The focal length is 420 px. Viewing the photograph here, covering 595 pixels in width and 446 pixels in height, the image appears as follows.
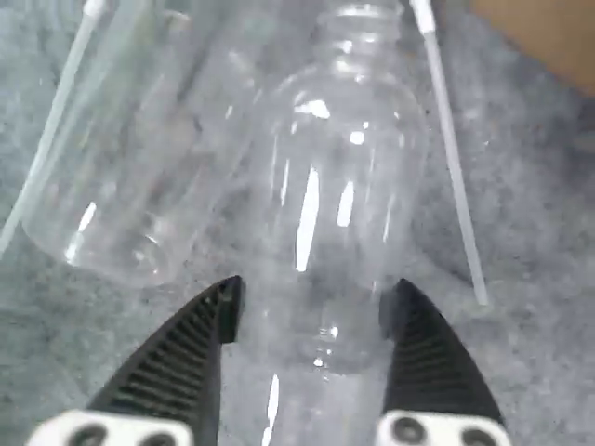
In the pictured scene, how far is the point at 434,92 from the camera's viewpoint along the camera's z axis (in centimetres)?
12.2

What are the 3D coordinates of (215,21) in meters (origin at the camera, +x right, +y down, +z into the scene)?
(-0.027, -0.059, 0.123)

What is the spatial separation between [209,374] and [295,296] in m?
0.04

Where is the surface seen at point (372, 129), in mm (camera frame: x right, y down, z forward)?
(19, -27, 120)

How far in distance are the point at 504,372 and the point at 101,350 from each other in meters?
0.14

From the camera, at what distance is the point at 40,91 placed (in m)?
0.13

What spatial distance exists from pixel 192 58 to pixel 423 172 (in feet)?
0.25

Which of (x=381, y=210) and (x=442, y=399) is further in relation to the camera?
(x=381, y=210)

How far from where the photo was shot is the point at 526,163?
0.408ft

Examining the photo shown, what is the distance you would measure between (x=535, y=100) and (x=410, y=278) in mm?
63

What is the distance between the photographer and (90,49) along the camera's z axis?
0.13 m

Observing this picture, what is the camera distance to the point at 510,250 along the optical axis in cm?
13.0

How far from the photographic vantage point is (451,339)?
0.10 m

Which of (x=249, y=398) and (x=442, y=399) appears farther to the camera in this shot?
(x=249, y=398)

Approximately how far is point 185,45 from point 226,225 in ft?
0.18

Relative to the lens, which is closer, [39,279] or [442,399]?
[442,399]

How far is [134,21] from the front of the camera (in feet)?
0.41

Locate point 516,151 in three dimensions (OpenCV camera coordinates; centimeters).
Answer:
(6.2, -2.1, 12.4)

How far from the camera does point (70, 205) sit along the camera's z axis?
136 mm

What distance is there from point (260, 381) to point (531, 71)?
0.12 metres

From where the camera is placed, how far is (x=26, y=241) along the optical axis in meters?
0.14
